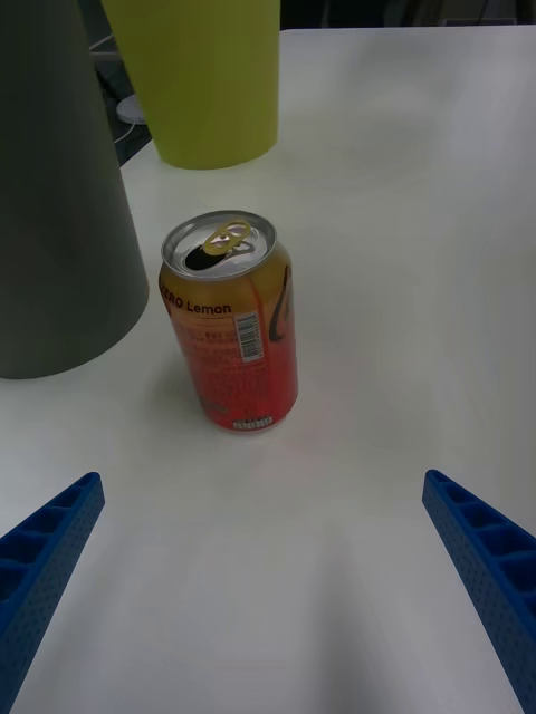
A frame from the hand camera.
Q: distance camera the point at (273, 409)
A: Estimated at 26.6 centimeters.
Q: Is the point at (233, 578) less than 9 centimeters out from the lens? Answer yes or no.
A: no
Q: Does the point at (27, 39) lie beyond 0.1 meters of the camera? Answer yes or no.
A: yes
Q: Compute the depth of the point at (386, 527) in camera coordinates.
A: Maybe 23.5 centimeters.
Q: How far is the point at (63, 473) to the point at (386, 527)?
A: roughly 19.8 centimeters
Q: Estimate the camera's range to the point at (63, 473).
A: Close to 27.6 centimeters.
